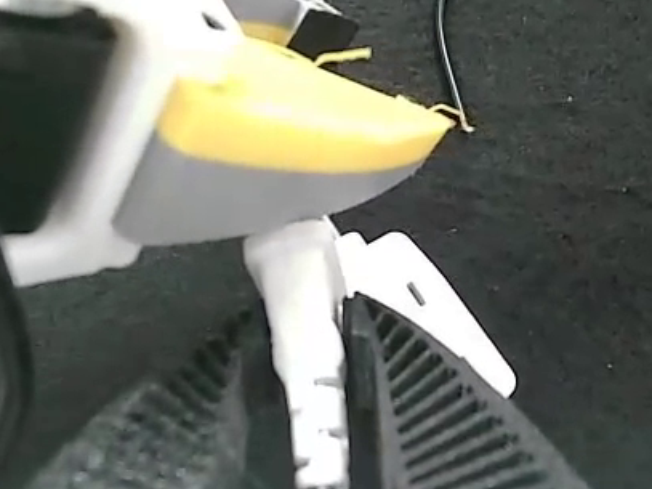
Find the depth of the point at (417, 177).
20.7 centimeters.
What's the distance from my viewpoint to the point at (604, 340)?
18.6 centimeters.
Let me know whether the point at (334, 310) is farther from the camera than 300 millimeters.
No.
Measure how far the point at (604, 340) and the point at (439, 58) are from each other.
9.8 centimeters.
